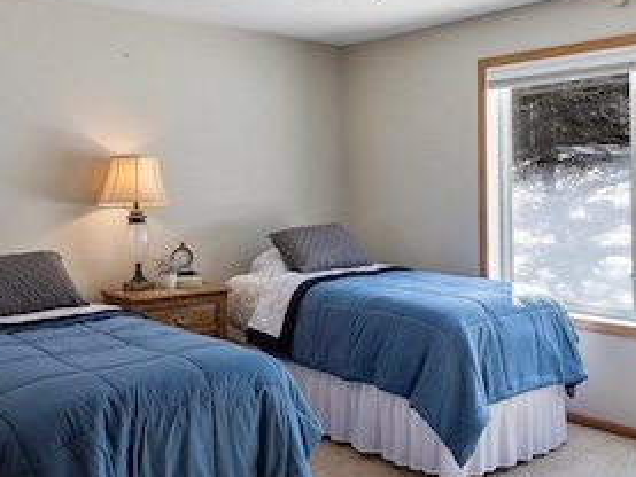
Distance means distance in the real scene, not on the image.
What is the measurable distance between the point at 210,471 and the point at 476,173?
2.96m

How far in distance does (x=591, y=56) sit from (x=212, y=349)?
2.79 m

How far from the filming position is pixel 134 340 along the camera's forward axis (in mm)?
2929

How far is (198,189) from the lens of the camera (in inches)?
193

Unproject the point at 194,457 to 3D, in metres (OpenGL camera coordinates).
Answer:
(-0.39, -0.70, -2.39)

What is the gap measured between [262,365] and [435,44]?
10.2 ft

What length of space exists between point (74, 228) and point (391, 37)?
2.60 m

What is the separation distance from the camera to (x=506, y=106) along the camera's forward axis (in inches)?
186

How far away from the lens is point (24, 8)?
4.05m

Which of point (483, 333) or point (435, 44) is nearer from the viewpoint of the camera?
point (483, 333)

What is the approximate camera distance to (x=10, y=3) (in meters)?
4.00

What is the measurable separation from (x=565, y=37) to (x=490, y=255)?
1429 millimetres

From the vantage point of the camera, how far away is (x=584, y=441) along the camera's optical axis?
13.1 feet

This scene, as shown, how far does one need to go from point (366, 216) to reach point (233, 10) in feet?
6.22

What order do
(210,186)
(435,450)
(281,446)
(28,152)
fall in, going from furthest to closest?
(210,186)
(28,152)
(435,450)
(281,446)

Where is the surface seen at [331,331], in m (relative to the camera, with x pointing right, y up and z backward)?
(0.08, -0.49, -3.95)

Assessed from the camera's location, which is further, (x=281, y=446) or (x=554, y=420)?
(x=554, y=420)

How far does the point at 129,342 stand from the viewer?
2892 mm

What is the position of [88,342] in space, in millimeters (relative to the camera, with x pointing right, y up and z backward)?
(-891, -402, -2893)

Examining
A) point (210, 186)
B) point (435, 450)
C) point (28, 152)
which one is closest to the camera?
point (435, 450)

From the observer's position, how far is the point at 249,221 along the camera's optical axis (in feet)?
16.9

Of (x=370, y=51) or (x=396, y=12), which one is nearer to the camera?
(x=396, y=12)

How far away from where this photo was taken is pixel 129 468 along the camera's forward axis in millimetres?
2265
